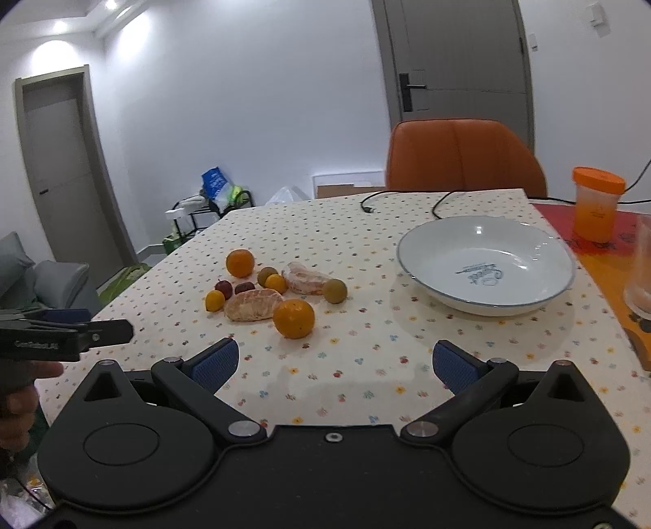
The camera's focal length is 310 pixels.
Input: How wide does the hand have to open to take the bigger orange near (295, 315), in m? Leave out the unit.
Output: 0.04
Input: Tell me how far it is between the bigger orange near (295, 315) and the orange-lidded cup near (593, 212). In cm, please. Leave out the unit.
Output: 46
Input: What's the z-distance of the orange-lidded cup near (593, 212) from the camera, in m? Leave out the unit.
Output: 0.34
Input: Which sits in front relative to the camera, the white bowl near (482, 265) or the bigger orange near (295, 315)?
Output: bigger orange
